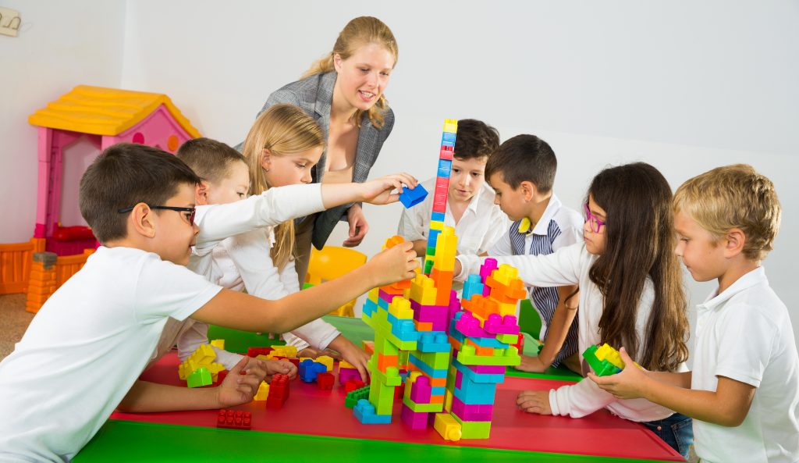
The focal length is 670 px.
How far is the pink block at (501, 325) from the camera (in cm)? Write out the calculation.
Opposite edges: (482, 327), (519, 327)
Real size ≈ 6.5 cm
Size in the image = 519 − 482 = 37 px
Distance = focal length × real size ÷ size in the image = 670 × 6.5 ÷ 37 = 117.7 cm
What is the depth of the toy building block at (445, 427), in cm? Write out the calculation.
Opposite edges: (435, 414), (460, 439)
Real size ≈ 6.6 cm
Size in the image = √((460 − 435)² + (439 − 414)²) = 35 px
Distance = focal length × real size ÷ size in the image = 670 × 6.6 ÷ 35 = 126.3 cm
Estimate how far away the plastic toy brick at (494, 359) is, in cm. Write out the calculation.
Opposite edges: (455, 354), (520, 357)
Real size ≈ 11.7 cm
Size in the image = √((520 − 455)² + (357 − 354)²) = 65 px
Distance = focal length × real size ÷ size in the image = 670 × 11.7 ÷ 65 = 120.6 cm
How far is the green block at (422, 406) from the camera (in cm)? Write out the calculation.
Opposite edges: (402, 404), (443, 409)
Real size ≈ 7.6 cm
Size in the image = √((443 − 402)² + (409 − 404)²) = 41 px
Distance = focal length × real size ÷ size in the image = 670 × 7.6 ÷ 41 = 124.2 cm
